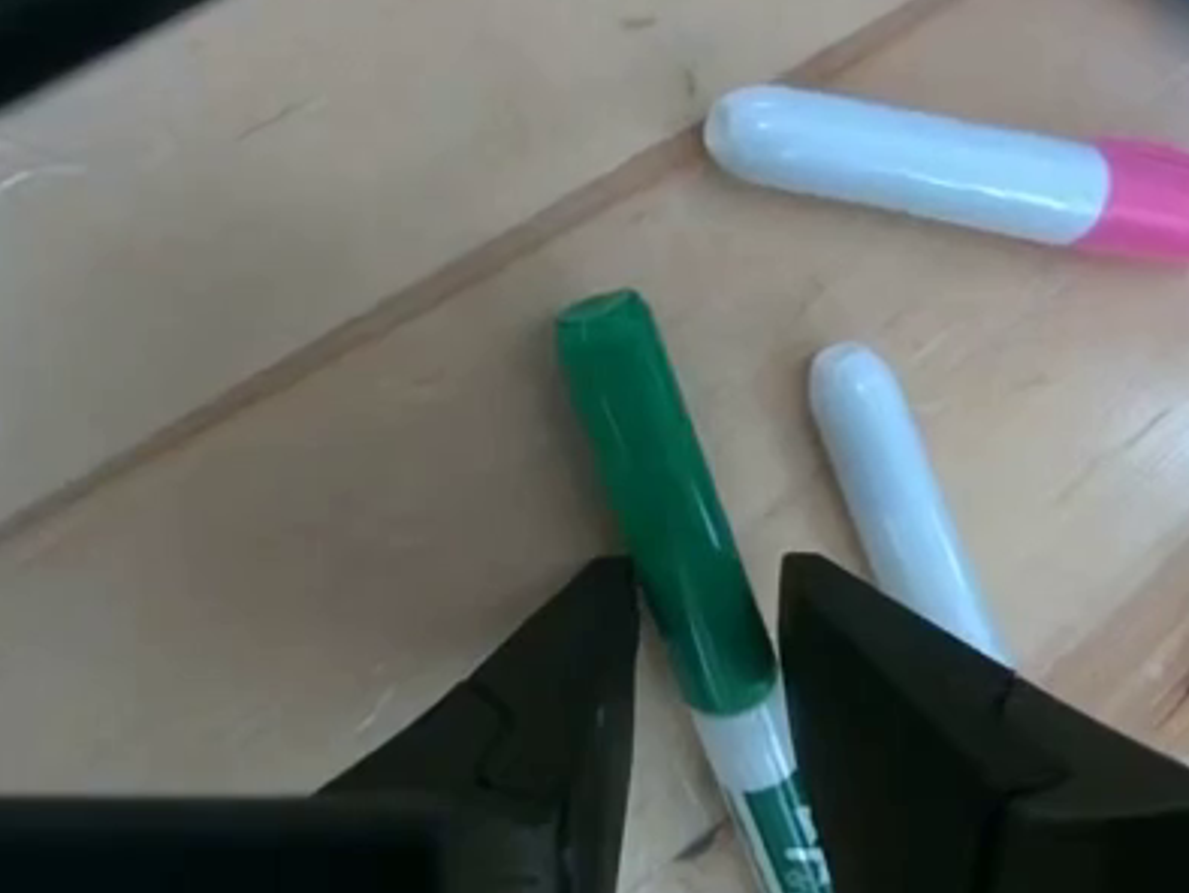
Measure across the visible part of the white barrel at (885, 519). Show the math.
Actual span ≈ 1.2 cm
Edges: (854, 532), (944, 496)
Apparent span = √((944 - 854)² + (532 - 496)²) = 97 px
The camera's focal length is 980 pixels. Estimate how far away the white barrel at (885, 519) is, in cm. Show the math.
Distance from the camera = focal length · actual span / apparent span = 980 · 1.2 / 97 = 12.1 cm
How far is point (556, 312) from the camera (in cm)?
10.1
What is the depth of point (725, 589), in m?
0.10
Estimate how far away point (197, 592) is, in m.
0.09
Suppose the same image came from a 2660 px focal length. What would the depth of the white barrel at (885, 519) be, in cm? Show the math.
Distance from the camera = focal length · actual span / apparent span = 2660 · 1.2 / 97 = 32.9 cm
